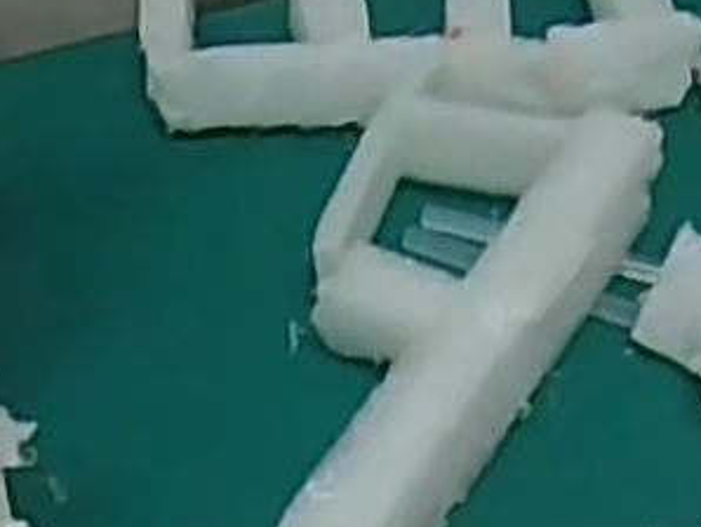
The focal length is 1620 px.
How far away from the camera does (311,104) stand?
539 millimetres

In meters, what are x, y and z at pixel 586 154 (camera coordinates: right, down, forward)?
(0.070, -0.032, 0.482)

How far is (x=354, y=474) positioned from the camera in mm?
411

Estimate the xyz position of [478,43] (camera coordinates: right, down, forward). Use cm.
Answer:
(4.3, -7.3, 54.7)

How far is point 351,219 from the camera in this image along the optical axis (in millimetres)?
483

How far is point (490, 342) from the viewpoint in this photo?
43.9 centimetres

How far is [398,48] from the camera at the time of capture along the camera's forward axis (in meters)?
0.541

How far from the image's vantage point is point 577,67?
552mm

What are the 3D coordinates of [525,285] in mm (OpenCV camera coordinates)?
(49, 6, 453)

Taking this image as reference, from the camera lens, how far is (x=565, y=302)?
1.512 ft

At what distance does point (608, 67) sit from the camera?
21.79 inches

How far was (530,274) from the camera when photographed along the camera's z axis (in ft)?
1.494

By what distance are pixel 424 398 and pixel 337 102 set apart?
14.6 cm
